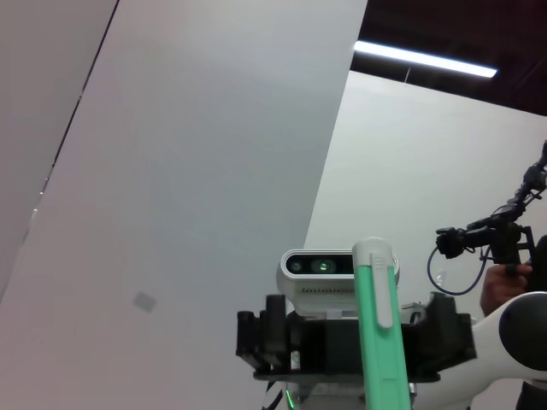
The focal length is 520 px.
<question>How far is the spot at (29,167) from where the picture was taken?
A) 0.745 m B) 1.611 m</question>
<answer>A)</answer>
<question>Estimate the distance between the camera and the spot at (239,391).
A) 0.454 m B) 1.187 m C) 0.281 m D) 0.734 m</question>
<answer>D)</answer>
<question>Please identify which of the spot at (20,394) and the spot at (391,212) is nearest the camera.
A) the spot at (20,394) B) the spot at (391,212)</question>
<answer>A)</answer>
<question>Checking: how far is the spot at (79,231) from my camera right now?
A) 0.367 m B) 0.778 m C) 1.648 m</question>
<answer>B)</answer>
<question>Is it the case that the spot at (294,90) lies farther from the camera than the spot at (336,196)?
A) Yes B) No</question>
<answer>B)</answer>
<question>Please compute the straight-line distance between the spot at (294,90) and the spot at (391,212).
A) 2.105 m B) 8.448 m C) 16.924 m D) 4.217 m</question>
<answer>A)</answer>
